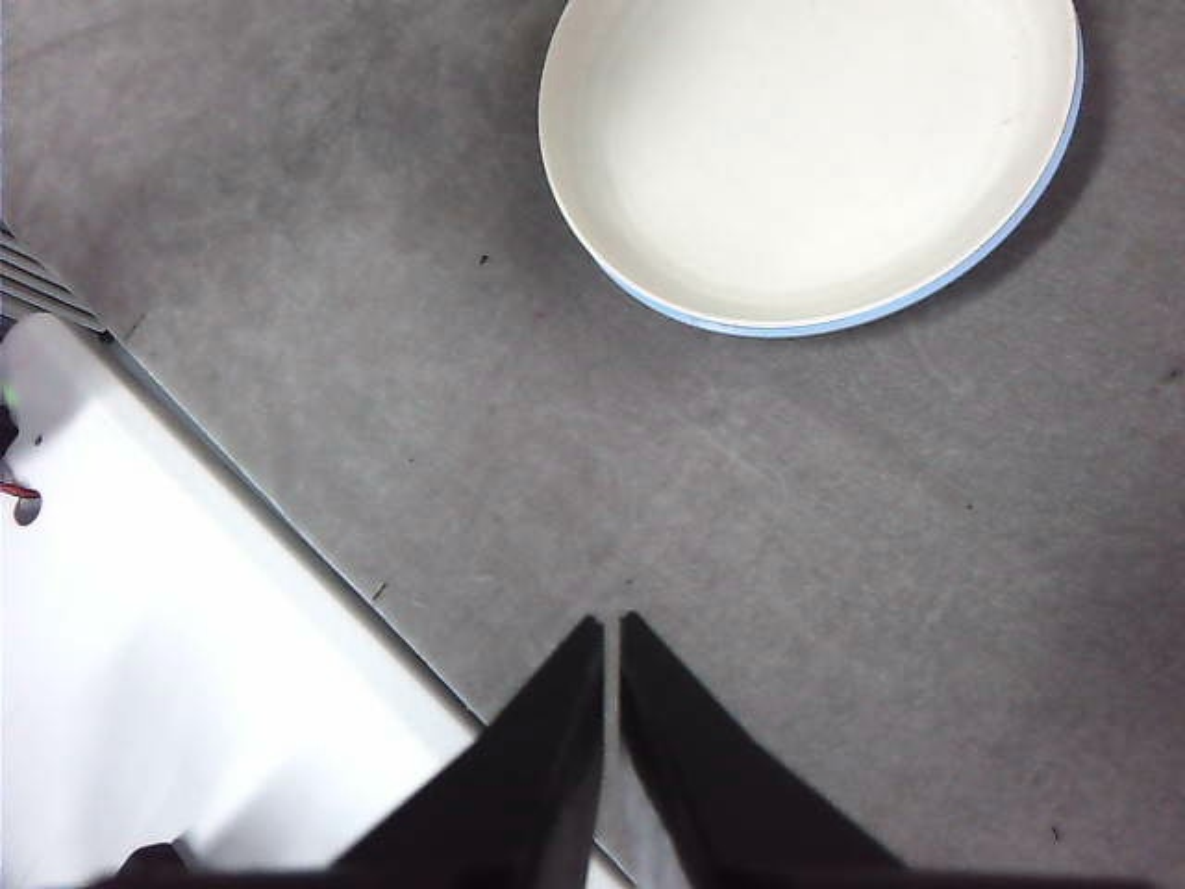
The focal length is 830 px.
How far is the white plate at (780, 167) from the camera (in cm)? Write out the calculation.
Real size ≈ 19.3 cm
Edges: (547, 168), (1054, 168)
Size in the image = 1054 − 547 = 507 px
Depth = focal length × real size / size in the image = 830 × 19.3 / 507 = 31.6 cm
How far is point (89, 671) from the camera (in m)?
0.399
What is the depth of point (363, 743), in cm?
34.2
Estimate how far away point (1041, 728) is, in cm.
26.9
